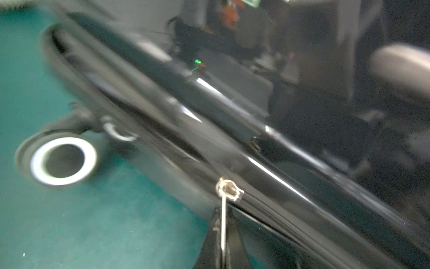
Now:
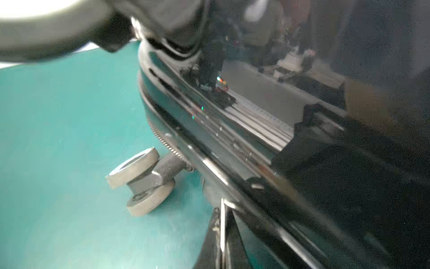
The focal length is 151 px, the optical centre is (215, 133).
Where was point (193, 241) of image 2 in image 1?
[84, 213]
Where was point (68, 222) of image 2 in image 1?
out of view
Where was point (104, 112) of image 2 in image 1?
out of view
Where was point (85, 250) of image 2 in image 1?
out of view
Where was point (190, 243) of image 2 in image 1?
[80, 215]
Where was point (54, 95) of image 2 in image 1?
out of view
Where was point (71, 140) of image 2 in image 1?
out of view
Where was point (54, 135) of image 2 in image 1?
out of view
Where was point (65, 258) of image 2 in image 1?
out of view
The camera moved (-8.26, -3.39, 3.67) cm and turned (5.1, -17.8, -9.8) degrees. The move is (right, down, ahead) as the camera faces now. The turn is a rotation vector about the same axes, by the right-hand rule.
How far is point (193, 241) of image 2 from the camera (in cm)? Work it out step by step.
Same point in image 1: (84, 213)
Lens distortion: small, but non-square pixels can throw off triangulation
Depth by eye ≈ 17.5 cm
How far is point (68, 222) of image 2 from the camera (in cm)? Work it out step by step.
Same point in image 1: out of view, so can't triangulate
Depth by eye ≈ 17.0 cm
